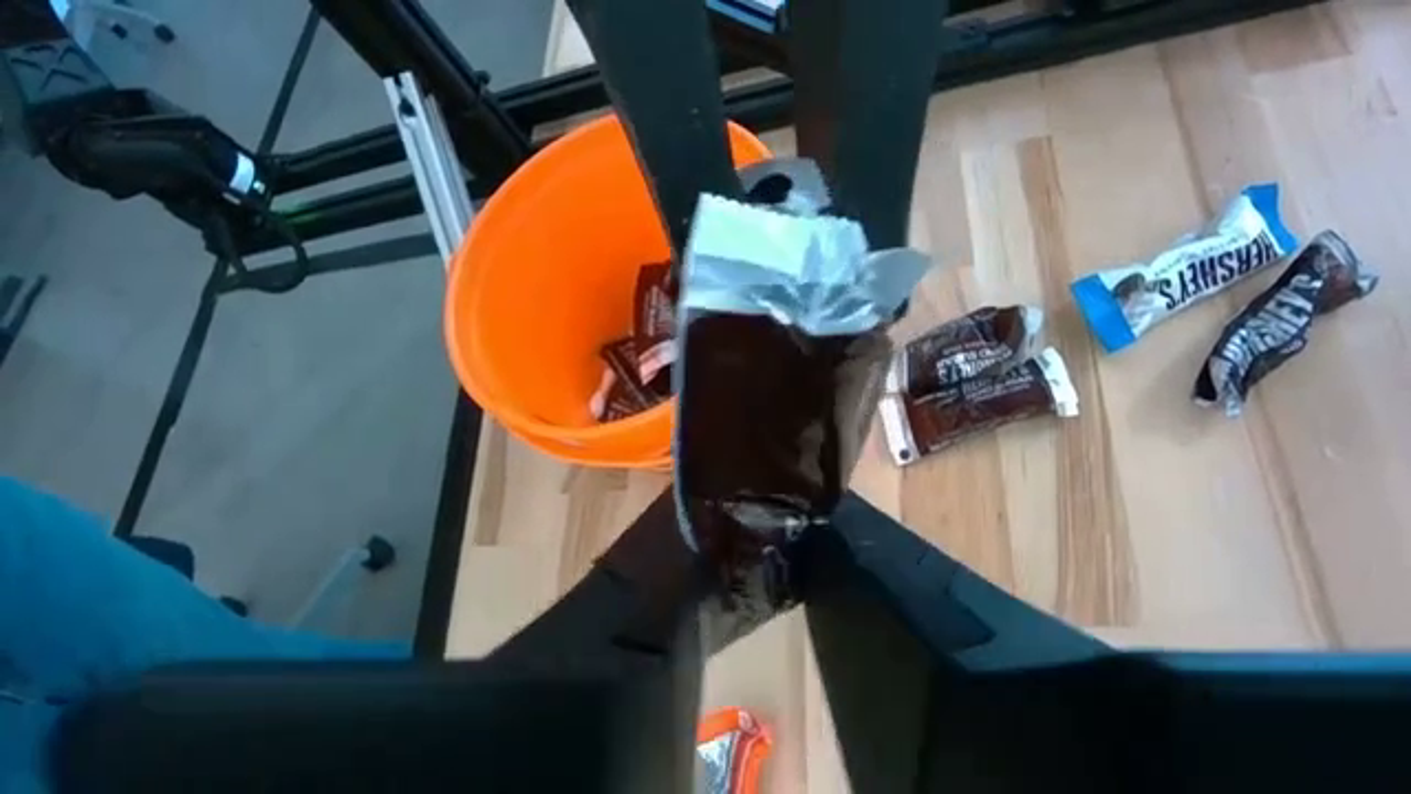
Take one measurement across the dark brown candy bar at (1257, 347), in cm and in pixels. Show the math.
Physical span ≈ 7.9 cm
Edges: (1201, 403), (1354, 253)
Apparent span = √((1354 − 1201)² + (403 − 253)²) = 214 px
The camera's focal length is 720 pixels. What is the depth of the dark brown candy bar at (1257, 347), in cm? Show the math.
Depth = focal length × physical span / apparent span = 720 × 7.9 / 214 = 26.6 cm
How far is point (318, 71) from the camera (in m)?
2.250
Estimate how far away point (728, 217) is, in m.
0.066
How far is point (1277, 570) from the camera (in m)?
0.257
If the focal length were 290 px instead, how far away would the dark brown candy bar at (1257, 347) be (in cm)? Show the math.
Depth = focal length × physical span / apparent span = 290 × 7.9 / 214 = 10.7 cm
